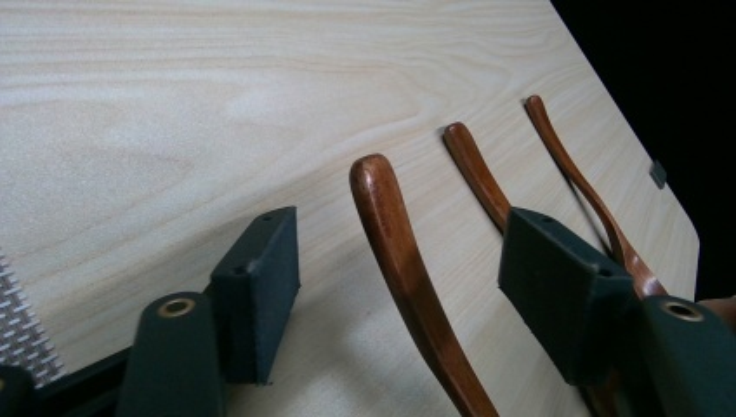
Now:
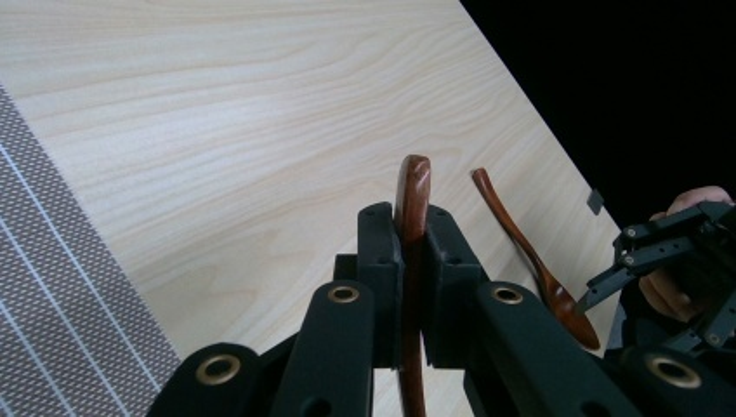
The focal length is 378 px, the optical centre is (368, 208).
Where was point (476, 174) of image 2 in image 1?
[530, 102]
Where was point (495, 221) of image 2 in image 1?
[553, 164]
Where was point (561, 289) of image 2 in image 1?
[637, 259]
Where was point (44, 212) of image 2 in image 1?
out of view
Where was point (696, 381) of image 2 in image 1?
on the gripper
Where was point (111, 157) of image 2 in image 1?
out of view
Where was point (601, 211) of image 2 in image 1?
[665, 186]
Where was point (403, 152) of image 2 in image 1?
[439, 50]
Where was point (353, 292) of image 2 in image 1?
on the gripper
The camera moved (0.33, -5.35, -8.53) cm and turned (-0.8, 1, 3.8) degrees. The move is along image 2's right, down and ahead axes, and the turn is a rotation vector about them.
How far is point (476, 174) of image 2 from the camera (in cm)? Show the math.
In image 1: (530, 102)
Lens distortion: small
With the camera's turn undone = (530, 102) rotated by (0.8, -1, -3.8) degrees = (515, 87)
Disparity in y = 87 - 174 = -87 px
Pixels from centre = 87 - 208 = -121 px
Depth = (focal length * move down - pixels from centre * move ahead) / disparity = (378 * (-5.35) - (-121) * (-8.53)) / (-87) = (-2022.3 - 1032.13) / (-87) = -3054.43 / (-87) = 35.1 cm
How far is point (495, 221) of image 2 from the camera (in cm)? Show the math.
In image 1: (553, 164)
Lens distortion: small
With the camera's turn undone = (553, 164) rotated by (0.8, -1, -3.8) degrees = (542, 147)
Disparity in y = 147 - 221 = -74 px
Pixels from centre = 147 - 208 = -61 px
Depth = (focal length * move down - pixels from centre * move ahead) / disparity = (378 * (-5.35) - (-61) * (-8.53)) / (-74) = (-2022.3 - 520.33) / (-74) = -2542.63 / (-74) = 34.4 cm
